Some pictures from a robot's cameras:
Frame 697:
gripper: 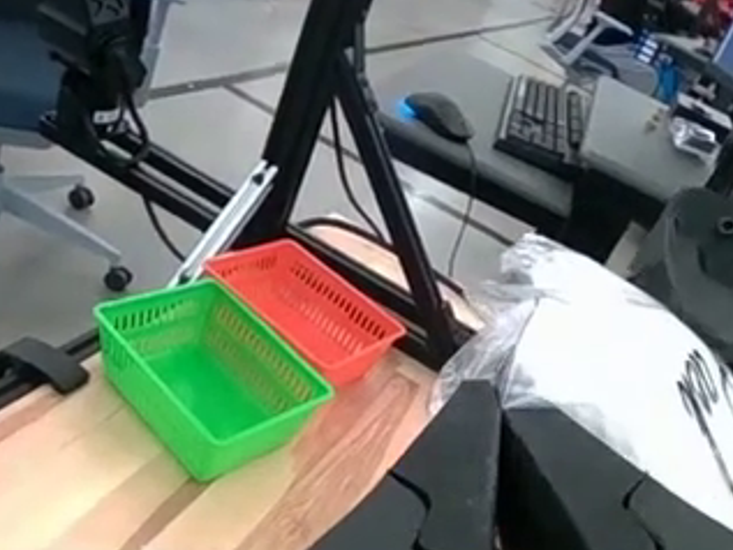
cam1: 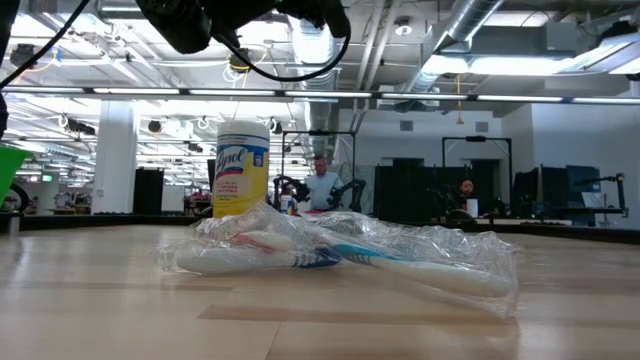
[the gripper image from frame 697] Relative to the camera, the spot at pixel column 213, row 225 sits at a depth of 70.2 cm.
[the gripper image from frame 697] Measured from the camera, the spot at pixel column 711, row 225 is 21.5 cm away.
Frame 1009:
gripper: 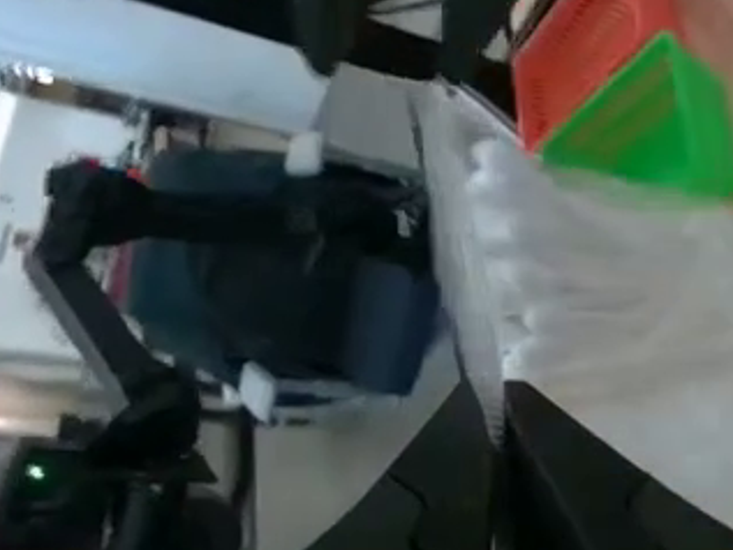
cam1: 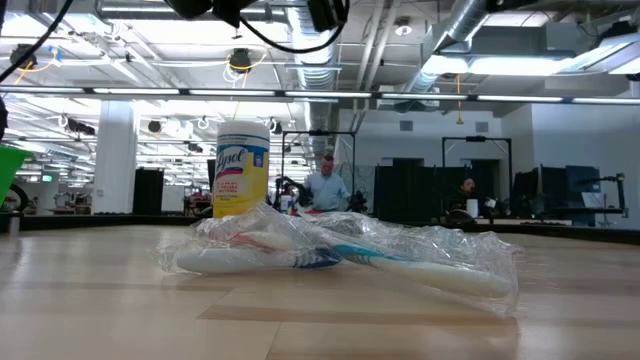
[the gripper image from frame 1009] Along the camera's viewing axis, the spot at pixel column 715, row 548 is 5.8 cm out.
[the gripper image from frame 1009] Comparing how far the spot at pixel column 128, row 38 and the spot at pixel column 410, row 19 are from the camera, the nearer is the spot at pixel column 410, row 19.
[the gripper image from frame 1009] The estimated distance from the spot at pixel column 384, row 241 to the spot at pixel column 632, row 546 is 81.7 cm.
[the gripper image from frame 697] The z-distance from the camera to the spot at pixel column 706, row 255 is 21.3 cm.
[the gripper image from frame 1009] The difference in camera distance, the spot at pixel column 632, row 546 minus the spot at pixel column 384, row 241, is -81.5 cm.
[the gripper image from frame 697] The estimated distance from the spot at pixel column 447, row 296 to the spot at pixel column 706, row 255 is 58.8 cm.
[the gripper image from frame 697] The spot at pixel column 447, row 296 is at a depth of 80.0 cm.
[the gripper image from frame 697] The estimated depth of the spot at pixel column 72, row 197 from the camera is 222.5 cm.
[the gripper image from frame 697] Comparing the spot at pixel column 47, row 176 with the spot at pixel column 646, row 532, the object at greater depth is the spot at pixel column 47, row 176.
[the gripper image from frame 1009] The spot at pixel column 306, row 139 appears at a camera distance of 186.1 cm.
